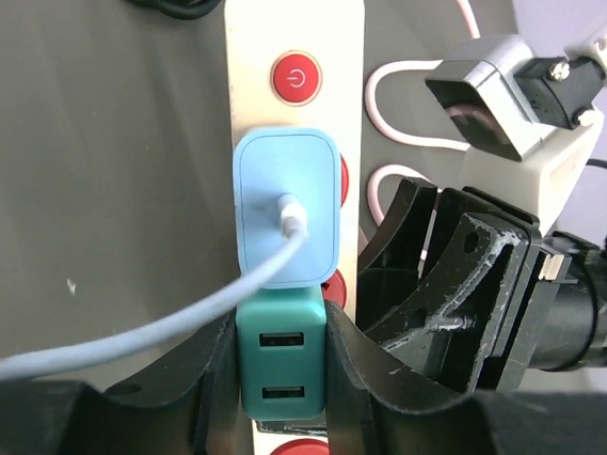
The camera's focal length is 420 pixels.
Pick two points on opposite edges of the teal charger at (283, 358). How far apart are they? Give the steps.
Real span ≈ 4.2 cm
Opposite edges: (278, 289), (288, 419)
Span in pixels = √((288 − 278)² + (419 − 289)²) = 130 px
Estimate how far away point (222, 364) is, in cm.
10.3
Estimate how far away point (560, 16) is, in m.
0.478
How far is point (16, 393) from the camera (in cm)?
3.4
